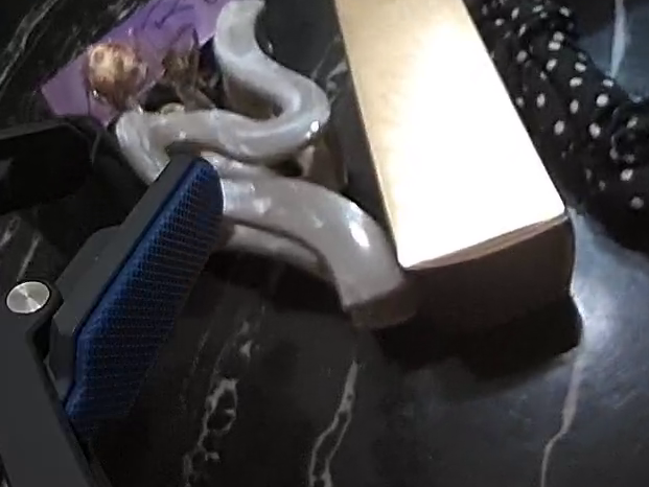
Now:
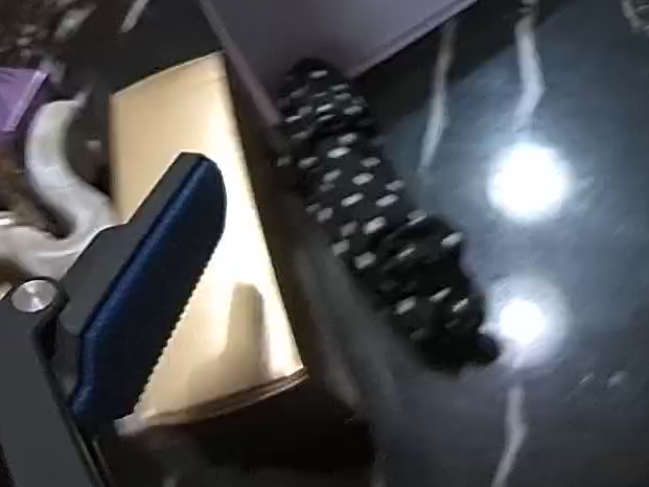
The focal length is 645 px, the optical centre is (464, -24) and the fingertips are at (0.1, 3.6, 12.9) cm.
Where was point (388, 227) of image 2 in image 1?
[612, 103]
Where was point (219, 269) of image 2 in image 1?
[470, 129]
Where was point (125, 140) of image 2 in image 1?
[350, 24]
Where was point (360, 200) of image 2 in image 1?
[581, 82]
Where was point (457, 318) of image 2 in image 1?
out of view
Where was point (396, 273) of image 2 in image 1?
[620, 143]
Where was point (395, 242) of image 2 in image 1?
[621, 116]
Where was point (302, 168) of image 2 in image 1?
[517, 61]
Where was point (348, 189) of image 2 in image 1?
[570, 73]
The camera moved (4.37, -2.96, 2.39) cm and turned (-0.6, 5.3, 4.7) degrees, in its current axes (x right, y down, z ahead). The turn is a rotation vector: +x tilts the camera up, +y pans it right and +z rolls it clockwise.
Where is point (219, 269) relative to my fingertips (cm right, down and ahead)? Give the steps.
Same point in image 1: (470, 129)
Lens distortion: too large to triangulate
Depth ≈ 12.0 cm
Right of the camera ≈ -5.2 cm
Down from the camera ≈ 6.2 cm
From the fingertips = (right, down, depth) − fingertips = (-5.2, 6.2, 12.0) − (0.1, 3.6, 12.9) = (-5.3, 2.6, -0.9) cm
If I closed now, would that point be between the fingertips? no
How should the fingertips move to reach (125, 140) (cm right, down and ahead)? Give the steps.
Same point in image 1: (350, 24)
Lens distortion: too large to triangulate
Depth ≈ 15.2 cm
Right of the camera ≈ -9.1 cm
Down from the camera ≈ 4.4 cm
From the fingertips = (right, down, depth) − fingertips = (-9.1, 4.4, 15.2) − (0.1, 3.6, 12.9) = (-9.2, 0.8, 2.3) cm
If I closed now, would that point be between the fingertips? no
